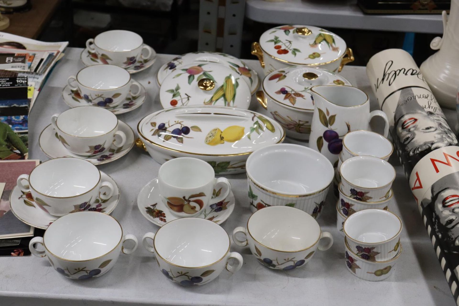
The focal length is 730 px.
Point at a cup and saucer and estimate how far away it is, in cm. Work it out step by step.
Pixel: (79, 202)
Edge pixels: (9, 201), (116, 184)
Size in pixels = √((116 - 9)² + (201 - 184)²) = 108 px
Real size ≈ 17.9 cm
Distance from the camera = focal length · real size / size in pixels = 730 · 17.9 / 108 = 121.0 cm
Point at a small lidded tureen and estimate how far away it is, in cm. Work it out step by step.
Pixel: (301, 48)
Edge pixels: (252, 46), (351, 51)
Size in pixels = √((351 - 252)² + (51 - 46)²) = 99 px
Real size ≈ 20.6 cm
Distance from the camera = focal length · real size / size in pixels = 730 · 20.6 / 99 = 151.9 cm
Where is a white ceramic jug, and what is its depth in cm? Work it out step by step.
Pixel: (338, 117)
Edge pixels: (315, 149), (360, 90)
Size in pixels = √((360 - 315)² + (149 - 90)²) = 74 px
Real size ≈ 13.1 cm
Distance from the camera = focal length · real size / size in pixels = 730 · 13.1 / 74 = 129.2 cm
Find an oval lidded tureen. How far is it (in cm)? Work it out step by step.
Pixel: (207, 135)
Edge pixels: (138, 133), (284, 136)
Size in pixels = √((284 - 138)² + (136 - 133)²) = 146 px
Real size ≈ 26.0 cm
Distance from the camera = focal length · real size / size in pixels = 730 · 26.0 / 146 = 130.0 cm
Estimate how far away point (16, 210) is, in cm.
118.0
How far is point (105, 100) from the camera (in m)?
1.423
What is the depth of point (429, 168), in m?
1.222
